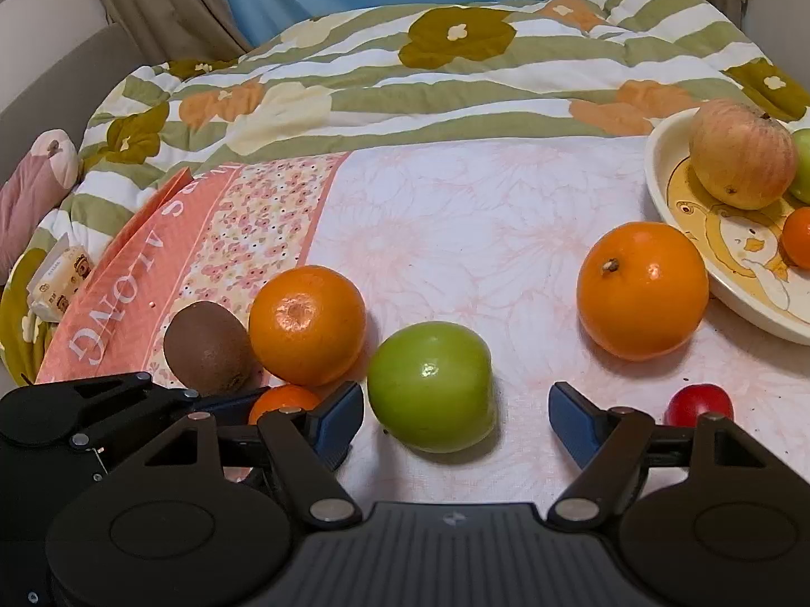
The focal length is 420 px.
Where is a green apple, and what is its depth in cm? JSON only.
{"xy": [431, 386], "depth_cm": 14.4}
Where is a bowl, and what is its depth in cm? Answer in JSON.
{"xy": [804, 327], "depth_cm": 13.7}
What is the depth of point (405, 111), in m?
0.678
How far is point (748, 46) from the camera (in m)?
0.661
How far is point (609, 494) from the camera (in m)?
0.061
